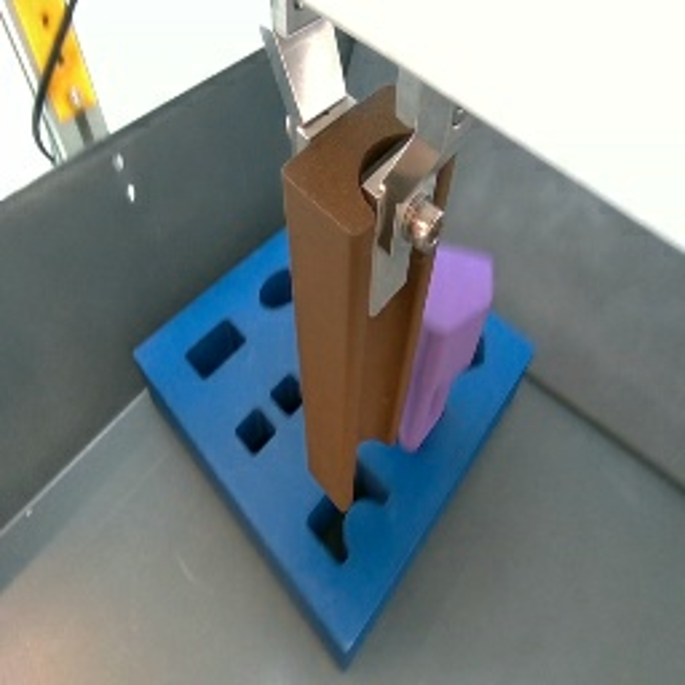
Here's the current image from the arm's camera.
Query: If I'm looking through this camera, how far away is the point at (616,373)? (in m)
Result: around 0.346 m
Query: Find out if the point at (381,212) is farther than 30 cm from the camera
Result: no
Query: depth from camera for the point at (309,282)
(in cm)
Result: around 12.8 cm
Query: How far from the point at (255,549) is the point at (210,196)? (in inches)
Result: around 9.2 in
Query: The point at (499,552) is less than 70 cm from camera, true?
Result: yes
